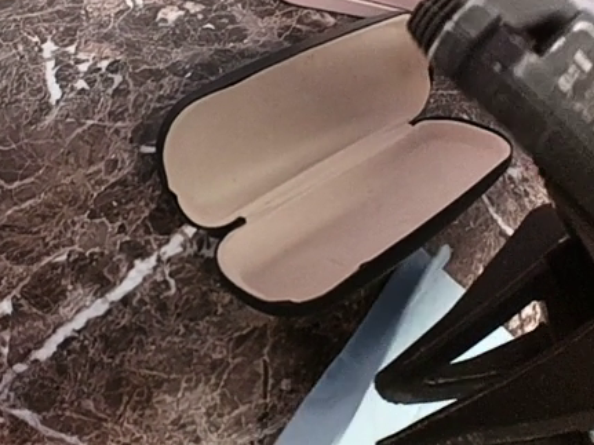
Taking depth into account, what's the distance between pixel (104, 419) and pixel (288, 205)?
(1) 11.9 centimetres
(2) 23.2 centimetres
1
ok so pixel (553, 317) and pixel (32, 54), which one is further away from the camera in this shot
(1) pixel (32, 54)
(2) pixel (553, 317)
1
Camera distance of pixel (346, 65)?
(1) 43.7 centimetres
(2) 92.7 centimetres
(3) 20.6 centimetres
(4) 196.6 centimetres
3
